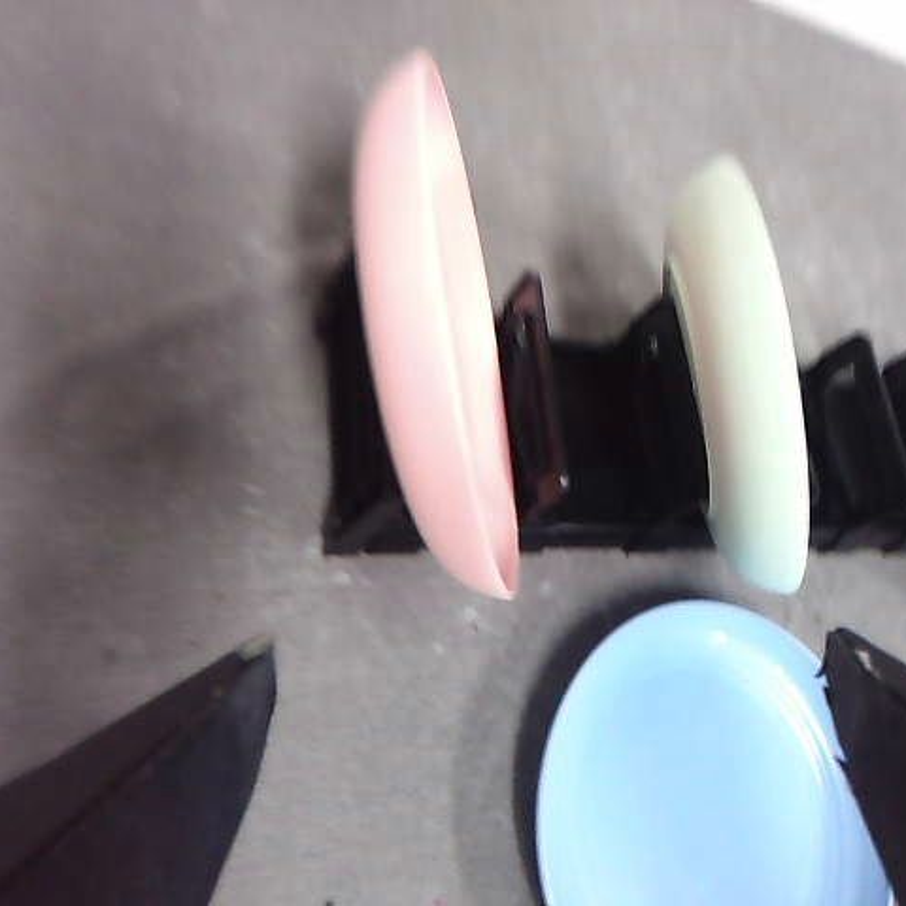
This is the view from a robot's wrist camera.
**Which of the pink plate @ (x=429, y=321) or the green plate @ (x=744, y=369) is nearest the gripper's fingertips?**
the pink plate

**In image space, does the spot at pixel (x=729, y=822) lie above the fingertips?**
no

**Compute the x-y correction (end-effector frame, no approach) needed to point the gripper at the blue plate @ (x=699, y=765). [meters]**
0.071 m right, then 0.219 m down

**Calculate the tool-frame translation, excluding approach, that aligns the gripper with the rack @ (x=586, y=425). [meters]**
0.017 m right, then 0.074 m down

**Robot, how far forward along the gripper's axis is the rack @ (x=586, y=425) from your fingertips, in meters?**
0.326 m

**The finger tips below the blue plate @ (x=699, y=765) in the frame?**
no

